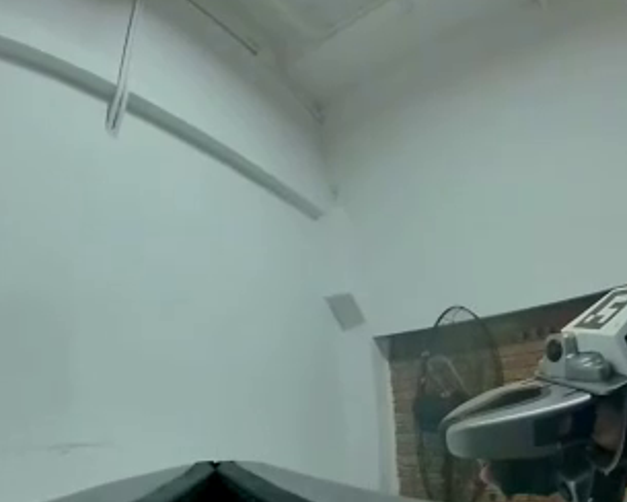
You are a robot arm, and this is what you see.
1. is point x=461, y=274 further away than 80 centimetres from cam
yes
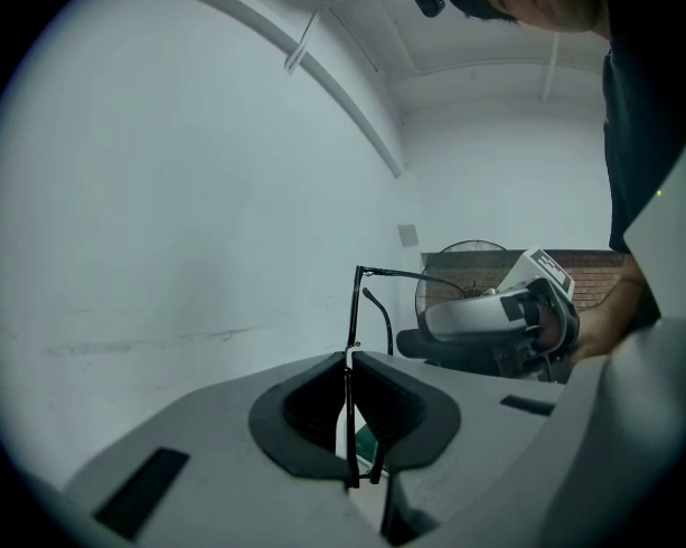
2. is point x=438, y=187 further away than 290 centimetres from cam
no
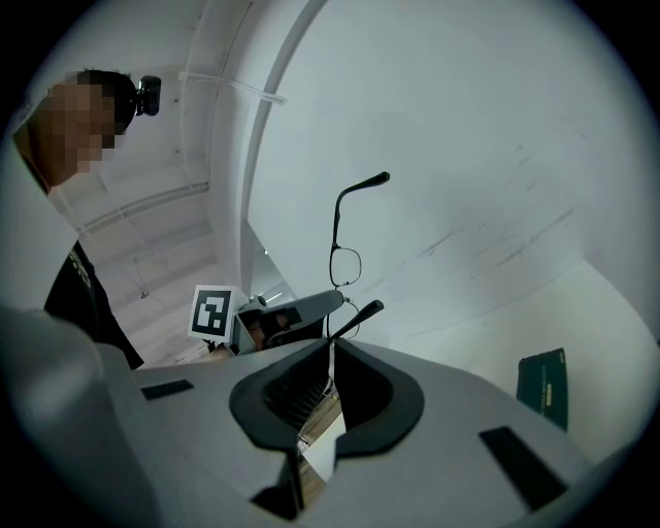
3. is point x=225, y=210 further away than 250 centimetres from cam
no
